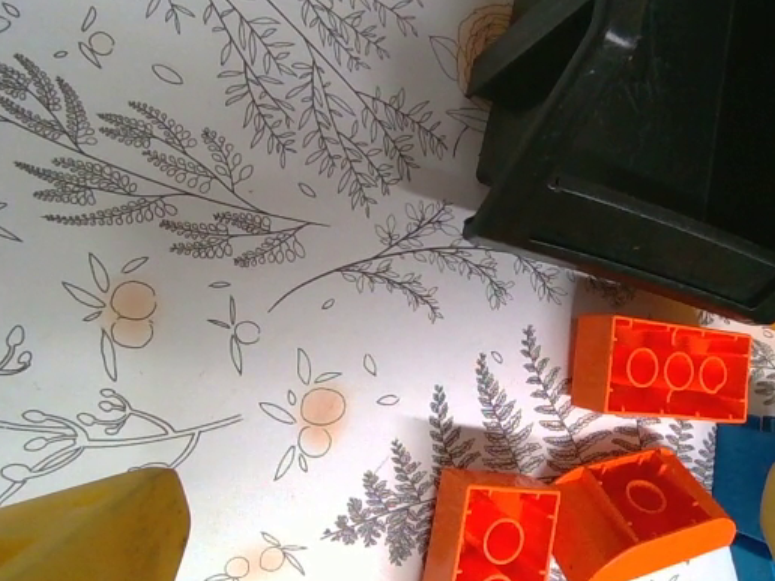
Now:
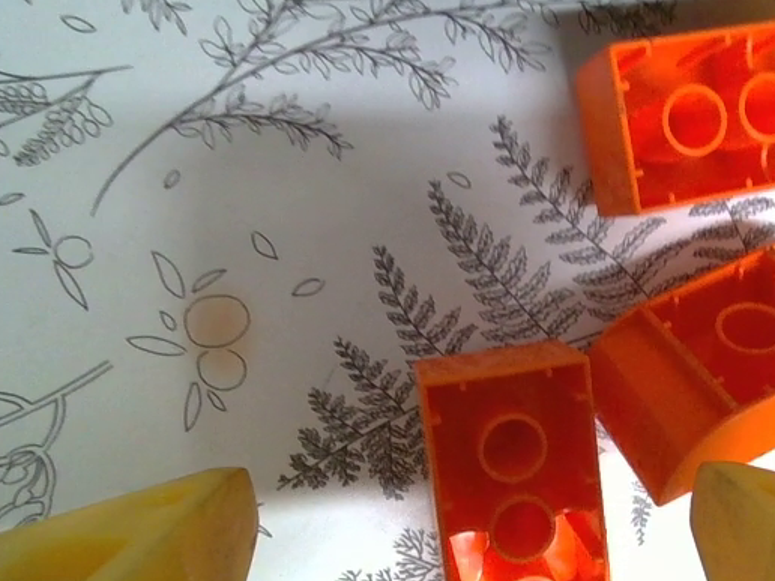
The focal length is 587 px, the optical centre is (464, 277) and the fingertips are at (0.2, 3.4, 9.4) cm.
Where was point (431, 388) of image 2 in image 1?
[473, 489]
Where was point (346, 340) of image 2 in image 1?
[400, 441]
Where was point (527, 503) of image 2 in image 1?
out of view
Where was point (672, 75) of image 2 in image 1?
[637, 339]
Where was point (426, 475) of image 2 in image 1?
[421, 550]
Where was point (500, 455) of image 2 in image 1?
[495, 544]
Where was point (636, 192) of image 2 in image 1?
[606, 401]
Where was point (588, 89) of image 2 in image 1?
[588, 329]
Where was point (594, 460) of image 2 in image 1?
[547, 559]
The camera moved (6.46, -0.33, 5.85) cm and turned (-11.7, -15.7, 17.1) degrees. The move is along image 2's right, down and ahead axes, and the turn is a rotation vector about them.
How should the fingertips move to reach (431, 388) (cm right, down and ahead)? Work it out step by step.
Match in image 1: (473, 489)
Lens distortion: small
Without the rotation = (473, 489) rotated by (11.7, 15.7, -17.1) degrees = (678, 334)
Disparity in x = 678 − 431 = 247 px
Pixels from centre = 678 − 464 = 214 px
Depth = (focal length × move right − pixels from centre × move ahead) / disparity = (587 × 6.46 − 214 × 5.85) / 247 = (3792.02 − 1251.9) / 247 = 2540.12 / 247 = 10.3 cm
Right of the camera = (x − centre x) × depth / focal length = (431 − 464) × 10.3 / 587 = -0.6 cm
Down from the camera = (y − centre y) × depth / focal length = (388 − 277) × 10.3 / 587 = 1.9 cm
From the fingertips = (right, down, depth) − fingertips = (-0.6, 1.9, 10.3) − (0.2, 3.4, 9.4) = (-0.8, -1.5, 0.9) cm
Would closing now pinch that exact spot? maybe
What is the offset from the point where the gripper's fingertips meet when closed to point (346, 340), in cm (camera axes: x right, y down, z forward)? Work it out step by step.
Match in image 1: (400, 441)
Lens distortion: small
Without the rotation = (400, 441) rotated by (11.7, 15.7, -17.1) degrees = (592, 307)
Disparity in x = 592 − 346 = 246 px
Pixels from centre = 592 − 464 = 128 px
Depth = (focal length × move right − pixels from centre × move ahead) / disparity = (587 × 6.46 − 128 × 5.85) / 246 = (3792.02 − 748.8) / 246 = 3043.22 / 246 = 12.4 cm
Right of the camera = (x − centre x) × depth / focal length = (346 − 464) × 12.4 / 587 = -2.5 cm
Down from the camera = (y − centre y) × depth / focal length = (340 − 277) × 12.4 / 587 = 1.3 cm
From the fingertips = (right, down, depth) − fingertips = (-2.5, 1.3, 12.4) − (0.2, 3.4, 9.4) = (-2.7, -2.1, 3.0) cm
Would closing now pinch that exact spot? no
